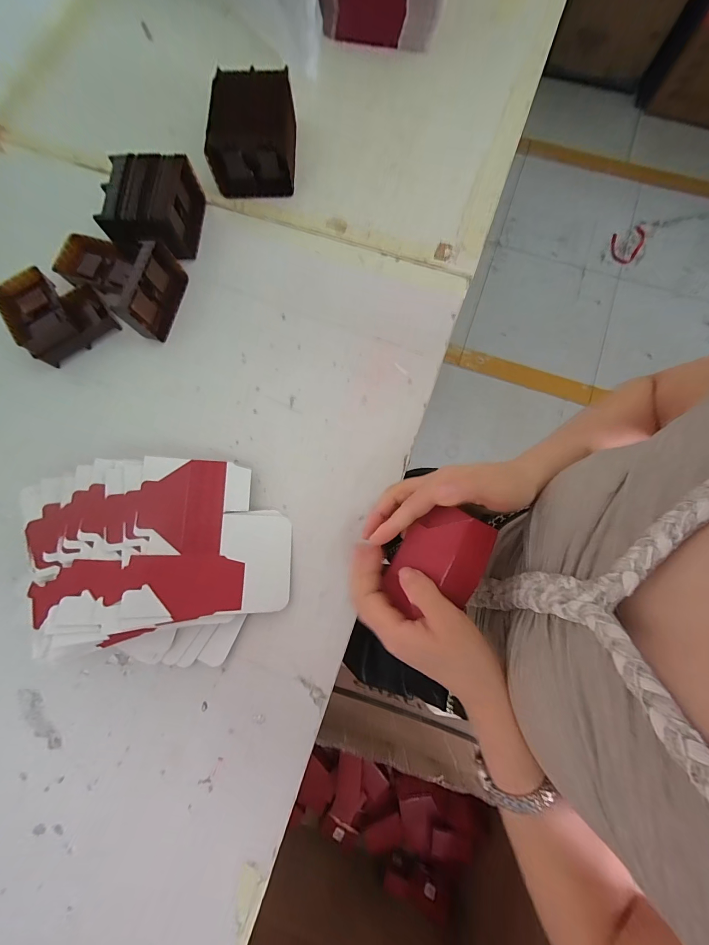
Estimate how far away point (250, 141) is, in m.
0.400
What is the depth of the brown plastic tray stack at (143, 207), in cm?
40.7
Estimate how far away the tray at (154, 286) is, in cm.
38.9
